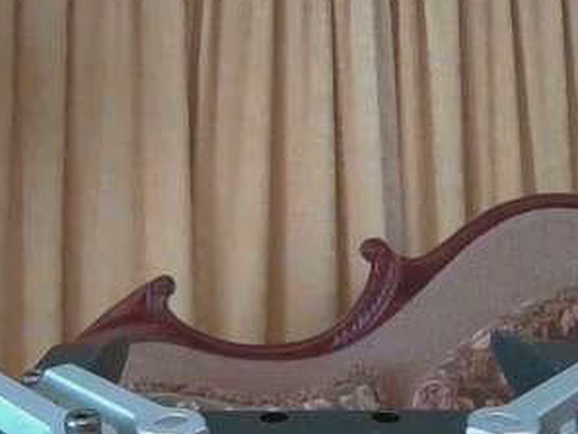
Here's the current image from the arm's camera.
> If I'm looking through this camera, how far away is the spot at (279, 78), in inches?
99.5 inches.
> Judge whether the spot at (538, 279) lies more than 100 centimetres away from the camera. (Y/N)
Y.
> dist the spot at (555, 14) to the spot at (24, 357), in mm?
2128 millimetres.
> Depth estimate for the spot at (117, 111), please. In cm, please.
244.9 centimetres.
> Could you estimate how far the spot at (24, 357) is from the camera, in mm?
2375 millimetres.
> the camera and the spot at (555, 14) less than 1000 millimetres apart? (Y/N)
N.
